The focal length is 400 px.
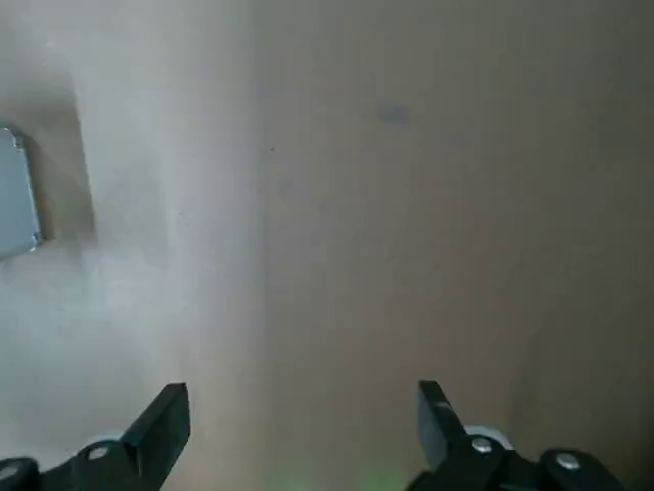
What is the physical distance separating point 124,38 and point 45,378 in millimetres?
524

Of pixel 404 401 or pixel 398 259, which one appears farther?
pixel 404 401

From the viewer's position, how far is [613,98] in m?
0.490

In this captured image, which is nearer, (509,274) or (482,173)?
(482,173)

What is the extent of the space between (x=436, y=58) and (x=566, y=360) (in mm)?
476

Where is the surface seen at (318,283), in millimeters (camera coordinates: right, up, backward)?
(-14, -52, -567)

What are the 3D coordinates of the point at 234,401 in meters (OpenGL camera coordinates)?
(-0.149, -0.245, -0.627)

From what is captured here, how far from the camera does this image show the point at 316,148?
0.514 meters

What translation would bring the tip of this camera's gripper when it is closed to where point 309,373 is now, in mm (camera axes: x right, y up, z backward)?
(-21, -141, -454)

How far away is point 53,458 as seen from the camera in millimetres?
665

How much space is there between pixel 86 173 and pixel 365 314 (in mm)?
431

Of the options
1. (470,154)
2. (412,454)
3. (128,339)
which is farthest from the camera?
(412,454)

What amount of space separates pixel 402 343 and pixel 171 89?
0.471 m

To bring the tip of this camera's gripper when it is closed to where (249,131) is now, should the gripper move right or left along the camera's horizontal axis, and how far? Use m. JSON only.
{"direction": "left", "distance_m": 0.093}

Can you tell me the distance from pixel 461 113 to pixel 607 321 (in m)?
0.377

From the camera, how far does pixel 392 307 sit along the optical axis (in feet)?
1.888

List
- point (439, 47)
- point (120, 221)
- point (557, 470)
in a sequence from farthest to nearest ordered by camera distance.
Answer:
point (120, 221) > point (439, 47) > point (557, 470)

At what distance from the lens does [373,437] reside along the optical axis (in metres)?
0.641

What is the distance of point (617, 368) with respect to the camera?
597 mm

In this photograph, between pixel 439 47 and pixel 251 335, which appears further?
pixel 251 335

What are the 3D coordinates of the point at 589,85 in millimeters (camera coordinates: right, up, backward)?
(323, 200, -486)

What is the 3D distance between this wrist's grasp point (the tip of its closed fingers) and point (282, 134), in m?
0.409

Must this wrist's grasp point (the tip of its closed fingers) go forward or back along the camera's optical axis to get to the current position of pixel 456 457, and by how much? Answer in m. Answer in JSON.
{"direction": "back", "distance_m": 0.063}

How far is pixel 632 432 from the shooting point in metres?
0.629

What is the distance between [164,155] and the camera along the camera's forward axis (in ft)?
1.706

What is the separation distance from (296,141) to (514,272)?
1.156 feet

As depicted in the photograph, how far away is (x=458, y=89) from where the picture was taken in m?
0.490
